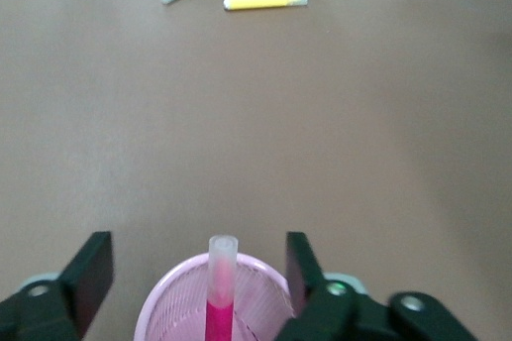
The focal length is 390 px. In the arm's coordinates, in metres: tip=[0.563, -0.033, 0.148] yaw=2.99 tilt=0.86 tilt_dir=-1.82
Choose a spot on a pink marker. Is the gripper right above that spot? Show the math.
Pink marker: pixel (223, 246)
Going straight down, the gripper lands at: (191, 339)
Error right in the picture ≈ 0.014 m
Error up in the picture ≈ 0.023 m
Picture right, in the arm's axes = (cos(yaw), sin(yaw)) = (cos(2.99), sin(2.99)) = (-0.989, 0.151)
Picture up, in the arm's axes = (-sin(yaw), cos(yaw)) = (-0.151, -0.989)
Move = error right · picture right + error up · picture up = 0.014 · (-0.989, 0.151) + 0.023 · (-0.151, -0.989) = (-0.017, -0.021) m
Goal = tip + move = (0.563, -0.033) + (-0.017, -0.021) = (0.546, -0.054) m
Length of the move = √((-0.017)² + (-0.021)²) = 0.027 m
Lined up (within 0.02 m)? 0.027 ≥ 0.02, so no
